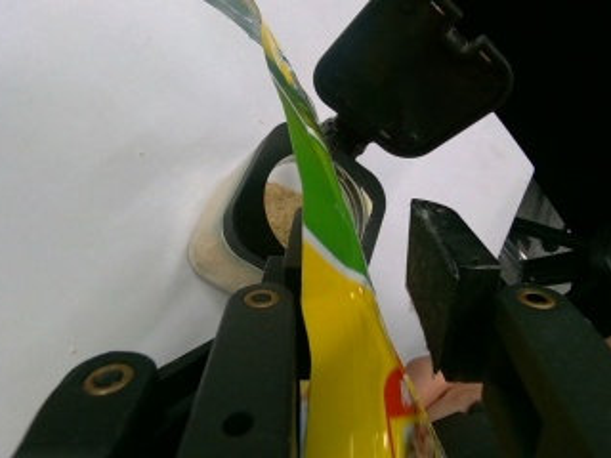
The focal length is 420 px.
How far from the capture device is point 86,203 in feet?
0.748

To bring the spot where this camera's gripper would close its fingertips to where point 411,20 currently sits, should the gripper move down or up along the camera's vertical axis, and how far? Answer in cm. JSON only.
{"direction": "up", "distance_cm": 8.6}

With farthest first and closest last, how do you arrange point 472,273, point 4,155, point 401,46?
point 4,155
point 401,46
point 472,273

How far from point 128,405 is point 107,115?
22.6 centimetres

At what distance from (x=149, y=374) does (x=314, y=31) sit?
1.095 ft

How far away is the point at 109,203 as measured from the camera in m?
0.234

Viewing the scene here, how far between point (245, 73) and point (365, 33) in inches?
5.67

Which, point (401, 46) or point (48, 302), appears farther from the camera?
point (48, 302)

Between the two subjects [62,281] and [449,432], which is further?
[62,281]

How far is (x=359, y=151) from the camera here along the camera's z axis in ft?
0.722

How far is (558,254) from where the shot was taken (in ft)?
4.548

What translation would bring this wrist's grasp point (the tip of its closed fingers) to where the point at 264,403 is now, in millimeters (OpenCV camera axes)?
(-22, 21, -57)

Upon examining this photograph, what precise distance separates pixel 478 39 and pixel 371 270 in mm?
183

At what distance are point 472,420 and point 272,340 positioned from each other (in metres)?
0.108

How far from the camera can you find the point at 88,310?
0.216 metres

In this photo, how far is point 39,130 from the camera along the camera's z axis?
225 millimetres

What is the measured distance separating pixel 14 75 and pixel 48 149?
43 mm

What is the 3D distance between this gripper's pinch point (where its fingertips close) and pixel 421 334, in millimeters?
236

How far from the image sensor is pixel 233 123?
11.16 inches

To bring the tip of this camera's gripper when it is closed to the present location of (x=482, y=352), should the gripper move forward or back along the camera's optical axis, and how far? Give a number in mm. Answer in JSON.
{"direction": "back", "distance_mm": 27}

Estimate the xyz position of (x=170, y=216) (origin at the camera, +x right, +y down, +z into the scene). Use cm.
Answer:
(-7.8, -0.7, 24.8)

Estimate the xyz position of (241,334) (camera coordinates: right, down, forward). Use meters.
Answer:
(-0.010, 0.017, 0.068)

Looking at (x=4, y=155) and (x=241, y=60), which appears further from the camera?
(x=241, y=60)

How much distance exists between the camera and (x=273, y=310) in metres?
0.074

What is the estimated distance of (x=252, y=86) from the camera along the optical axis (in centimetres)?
29.8

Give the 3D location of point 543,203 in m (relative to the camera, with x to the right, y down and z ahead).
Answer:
(0.877, -0.095, 1.471)

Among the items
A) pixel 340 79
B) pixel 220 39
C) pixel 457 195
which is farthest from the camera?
pixel 457 195
